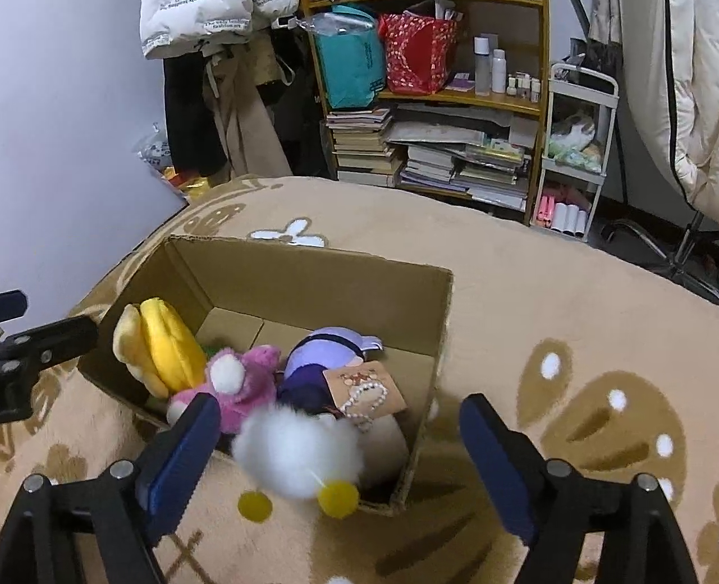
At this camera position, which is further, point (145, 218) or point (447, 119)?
point (145, 218)

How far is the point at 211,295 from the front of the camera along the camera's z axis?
1.066ft

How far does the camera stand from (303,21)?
753mm

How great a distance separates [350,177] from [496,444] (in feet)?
3.75

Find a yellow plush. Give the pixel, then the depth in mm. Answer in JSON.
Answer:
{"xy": [168, 348], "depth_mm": 195}

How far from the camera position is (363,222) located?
1.463 feet

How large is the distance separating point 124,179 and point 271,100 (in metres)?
0.59

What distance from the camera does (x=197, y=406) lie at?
3.74 inches

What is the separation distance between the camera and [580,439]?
219 mm

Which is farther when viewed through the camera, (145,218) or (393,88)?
(145,218)

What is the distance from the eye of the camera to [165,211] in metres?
1.20

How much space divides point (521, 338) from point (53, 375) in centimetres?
56.4

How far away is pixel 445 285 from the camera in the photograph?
0.21 m

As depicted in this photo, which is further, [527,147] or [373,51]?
[527,147]

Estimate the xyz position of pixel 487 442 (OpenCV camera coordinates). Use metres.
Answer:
(0.037, 0.042, 0.088)

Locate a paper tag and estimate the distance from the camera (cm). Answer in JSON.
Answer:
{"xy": [380, 385], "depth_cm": 20.6}

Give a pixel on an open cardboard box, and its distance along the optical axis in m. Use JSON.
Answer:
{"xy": [319, 280], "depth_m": 0.253}

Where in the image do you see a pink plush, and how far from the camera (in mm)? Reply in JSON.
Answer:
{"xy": [246, 381], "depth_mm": 174}

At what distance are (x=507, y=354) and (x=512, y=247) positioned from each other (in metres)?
0.16

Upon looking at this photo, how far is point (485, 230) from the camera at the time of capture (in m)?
0.42

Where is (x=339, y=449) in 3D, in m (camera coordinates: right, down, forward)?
(-0.008, 0.066, 0.135)
